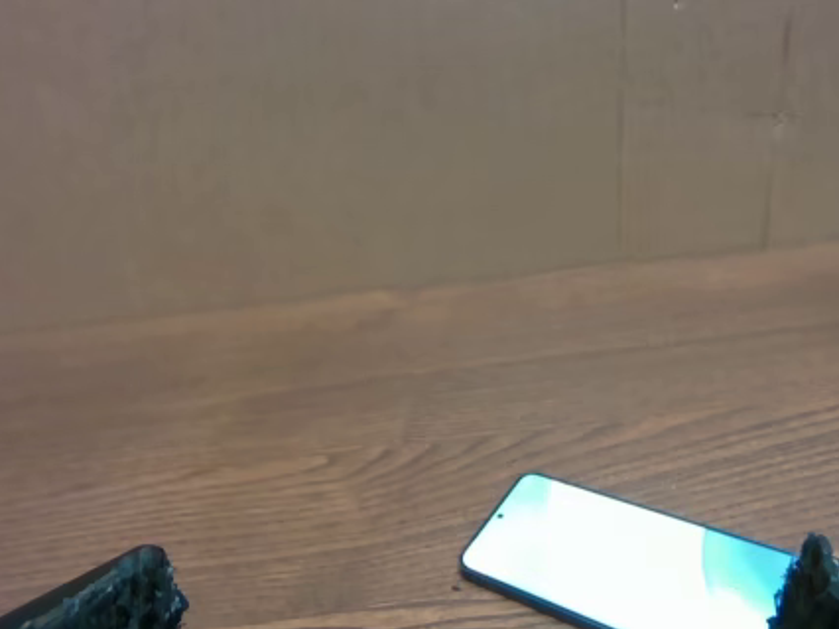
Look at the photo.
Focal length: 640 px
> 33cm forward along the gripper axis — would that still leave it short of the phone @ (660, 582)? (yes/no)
no
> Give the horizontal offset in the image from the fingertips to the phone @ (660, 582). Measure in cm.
Estimate: 8cm to the right.
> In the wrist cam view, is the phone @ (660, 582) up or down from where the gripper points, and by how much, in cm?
It's 15cm down.
